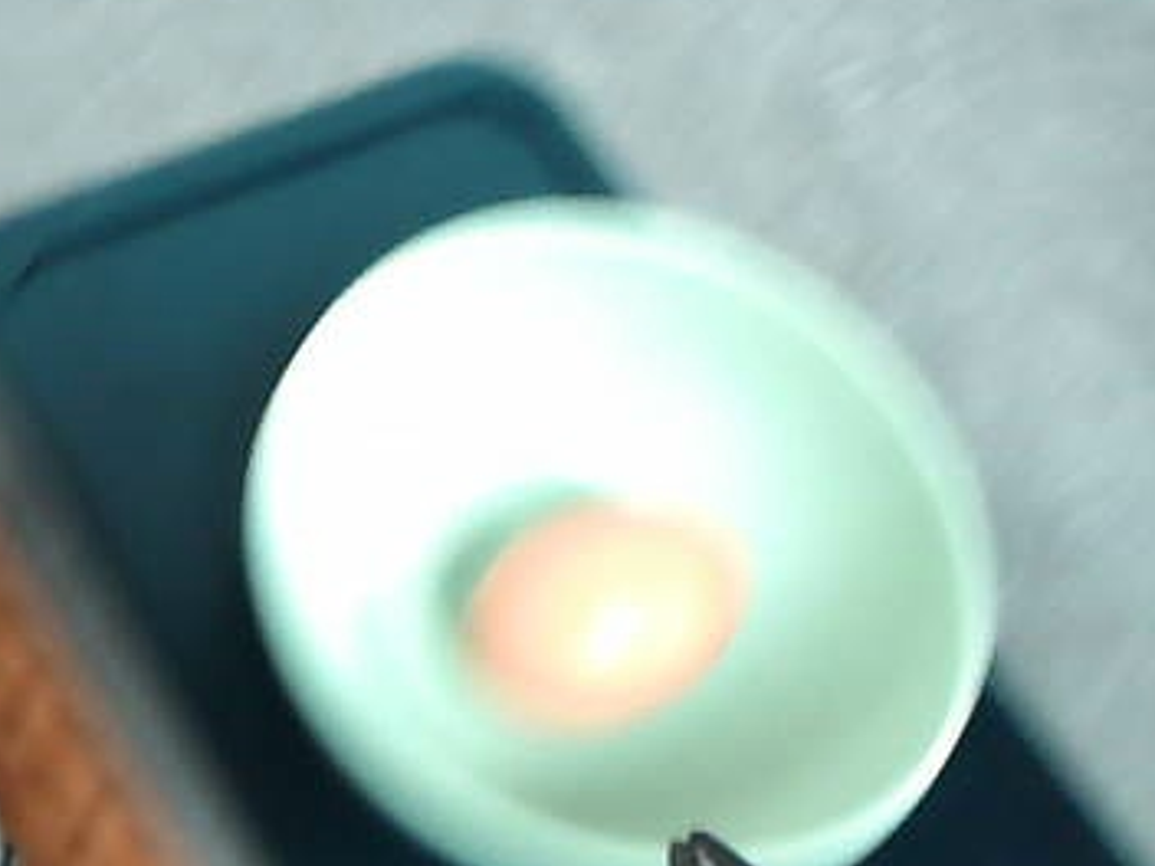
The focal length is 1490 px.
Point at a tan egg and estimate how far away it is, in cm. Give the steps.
Location: (611, 608)
Opposite edges: (466, 607), (737, 628)
Size in the image = √((737 − 466)² + (628 − 607)²) = 272 px
True size ≈ 5.7 cm
Depth = focal length × true size / size in the image = 1490 × 5.7 / 272 = 31.2 cm
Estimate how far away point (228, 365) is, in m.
0.338
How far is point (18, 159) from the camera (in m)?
0.353
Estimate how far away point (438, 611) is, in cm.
32.2
